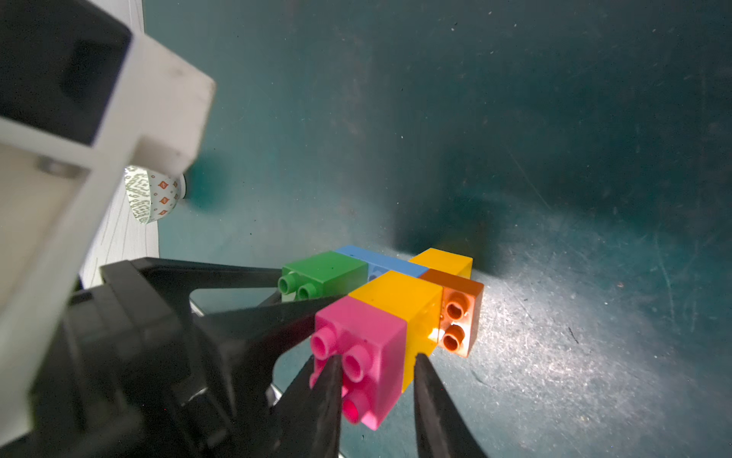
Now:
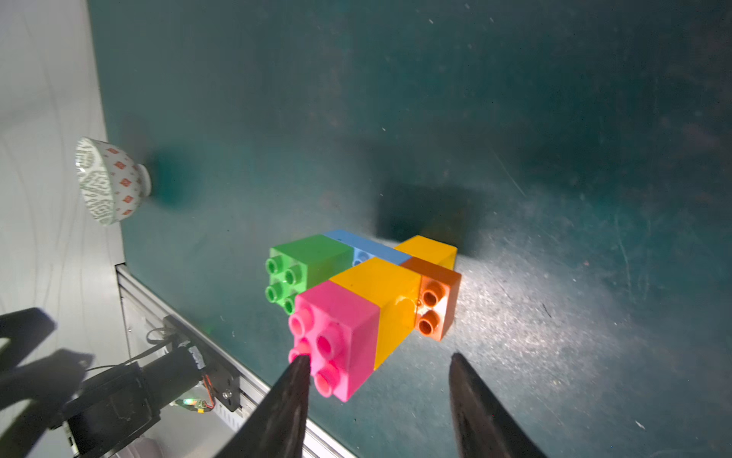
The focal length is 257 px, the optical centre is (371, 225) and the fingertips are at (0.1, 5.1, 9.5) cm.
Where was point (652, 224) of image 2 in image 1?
[700, 244]
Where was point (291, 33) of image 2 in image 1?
[316, 43]
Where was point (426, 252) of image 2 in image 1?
[443, 263]
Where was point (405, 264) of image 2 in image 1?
[423, 276]
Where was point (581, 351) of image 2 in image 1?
[614, 385]
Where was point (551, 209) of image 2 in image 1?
[580, 224]
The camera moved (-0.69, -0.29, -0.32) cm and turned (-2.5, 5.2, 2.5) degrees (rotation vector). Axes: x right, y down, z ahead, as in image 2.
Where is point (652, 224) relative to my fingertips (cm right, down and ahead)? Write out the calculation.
Match in image 1: (700, 244)
Lens distortion: small
Corrected for the turn = (700, 244) rotated by (2.5, -5.2, -2.5) degrees = (645, 219)
Shift in x = 645 - 652 = -7 px, too small to triangulate
Depth: about 13.5 cm
Right of the camera = (x - centre x) * depth / focal length = (652 - 371) * 13.5 / 257 = 14.8 cm
Down from the camera = (y - centre y) * depth / focal length = (224 - 225) * 13.5 / 257 = -0.1 cm
Offset = (right, down, depth) - fingertips = (14.8, -0.1, 13.5) - (0.1, 5.1, 9.5) = (14.7, -5.2, 4.0) cm
Between the fingers? no
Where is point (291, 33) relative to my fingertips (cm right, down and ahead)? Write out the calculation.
Match in image 1: (316, 43)
Lens distortion: small, but non-square pixels can throw off triangulation
Depth: about 22.8 cm
Right of the camera: about -7.1 cm
Down from the camera: about -15.9 cm
Offset = (right, down, depth) - fingertips = (-7.1, -15.9, 22.8) - (0.1, 5.1, 9.5) = (-7.2, -21.0, 13.3) cm
Between the fingers? no
